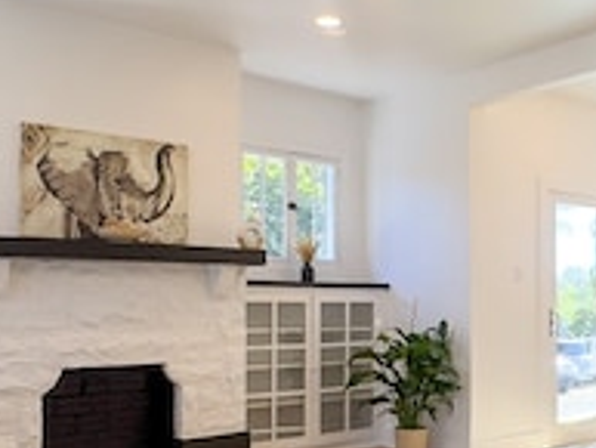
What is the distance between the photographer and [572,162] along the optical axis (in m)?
6.27

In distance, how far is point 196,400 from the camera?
5255mm

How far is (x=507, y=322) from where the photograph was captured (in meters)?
5.76

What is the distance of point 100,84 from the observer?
5.23 meters

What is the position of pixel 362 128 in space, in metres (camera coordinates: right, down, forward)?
(0.60, -0.79, 6.73)

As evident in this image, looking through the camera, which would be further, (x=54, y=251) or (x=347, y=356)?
(x=347, y=356)

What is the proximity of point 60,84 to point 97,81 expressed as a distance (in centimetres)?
21

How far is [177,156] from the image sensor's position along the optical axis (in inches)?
214

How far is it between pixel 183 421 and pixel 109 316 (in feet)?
2.60

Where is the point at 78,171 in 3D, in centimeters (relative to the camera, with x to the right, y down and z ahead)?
(-122, -29, 513)

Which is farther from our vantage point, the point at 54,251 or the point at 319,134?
the point at 319,134

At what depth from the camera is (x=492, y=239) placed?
5729 mm

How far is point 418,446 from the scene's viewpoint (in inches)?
220

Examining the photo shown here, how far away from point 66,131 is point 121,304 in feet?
3.49

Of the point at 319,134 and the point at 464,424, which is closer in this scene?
the point at 464,424

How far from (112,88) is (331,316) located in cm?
222

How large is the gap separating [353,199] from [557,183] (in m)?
1.67

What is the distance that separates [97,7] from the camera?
500 cm

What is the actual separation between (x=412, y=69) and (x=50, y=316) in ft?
9.41

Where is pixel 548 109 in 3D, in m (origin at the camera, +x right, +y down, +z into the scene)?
(2.03, -0.92, 6.16)

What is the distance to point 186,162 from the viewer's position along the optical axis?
17.9ft
